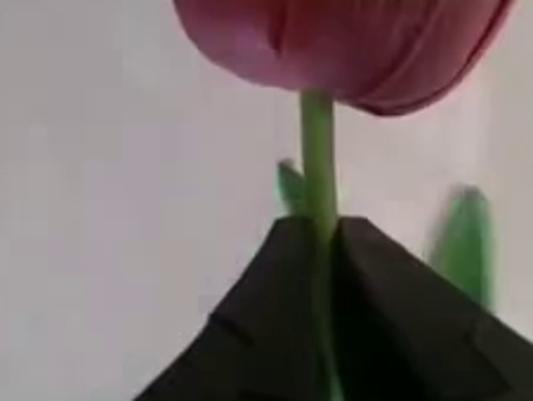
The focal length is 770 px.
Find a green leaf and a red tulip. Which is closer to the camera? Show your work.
Green leaf: pixel (463, 239), depth ≈ 26.2 cm
Red tulip: pixel (347, 3), depth ≈ 9.9 cm
Compare the depths: 9.9 < 26.2
Closer to the camera: red tulip
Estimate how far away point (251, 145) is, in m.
0.27
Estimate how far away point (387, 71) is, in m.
0.10
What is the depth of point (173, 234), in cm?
25.9
